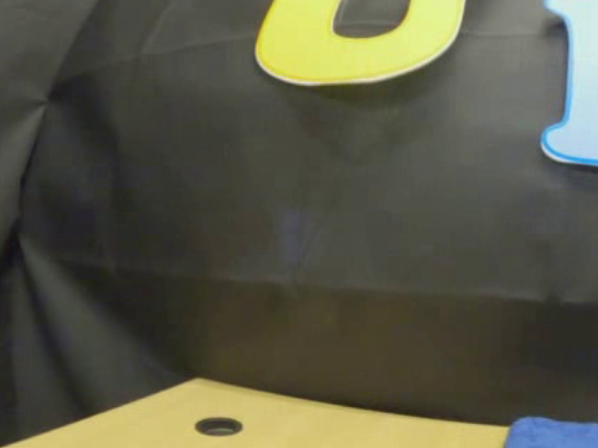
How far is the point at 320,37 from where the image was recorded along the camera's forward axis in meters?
0.651

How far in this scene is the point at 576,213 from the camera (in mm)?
486

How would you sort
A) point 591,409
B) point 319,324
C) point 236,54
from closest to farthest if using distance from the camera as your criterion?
1. point 591,409
2. point 319,324
3. point 236,54

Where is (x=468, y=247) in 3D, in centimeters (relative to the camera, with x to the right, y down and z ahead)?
(21.1, 3.1, 54.2)

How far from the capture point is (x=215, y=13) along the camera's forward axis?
732 mm

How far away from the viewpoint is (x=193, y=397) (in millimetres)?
623

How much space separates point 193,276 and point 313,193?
9.30 inches

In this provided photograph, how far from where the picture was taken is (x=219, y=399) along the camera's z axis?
2.047 ft

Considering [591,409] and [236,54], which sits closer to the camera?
[591,409]

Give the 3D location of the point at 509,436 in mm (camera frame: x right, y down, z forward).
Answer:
(223, 270, 417)

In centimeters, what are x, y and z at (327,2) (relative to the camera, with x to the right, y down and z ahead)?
(0.8, -41.1, 66.7)

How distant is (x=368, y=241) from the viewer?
60.0cm

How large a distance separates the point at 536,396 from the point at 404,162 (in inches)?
15.51

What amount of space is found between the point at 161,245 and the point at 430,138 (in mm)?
445

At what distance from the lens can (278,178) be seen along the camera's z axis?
66.2 centimetres

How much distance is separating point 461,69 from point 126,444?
26.45 inches

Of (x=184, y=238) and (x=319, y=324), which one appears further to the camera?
(x=184, y=238)

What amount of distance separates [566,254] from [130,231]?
66.1cm

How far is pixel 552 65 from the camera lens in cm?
52.1

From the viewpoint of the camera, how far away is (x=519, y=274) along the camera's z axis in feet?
1.673

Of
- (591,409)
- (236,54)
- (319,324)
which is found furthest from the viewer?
(236,54)

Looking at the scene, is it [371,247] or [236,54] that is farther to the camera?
[236,54]

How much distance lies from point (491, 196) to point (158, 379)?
0.645 m
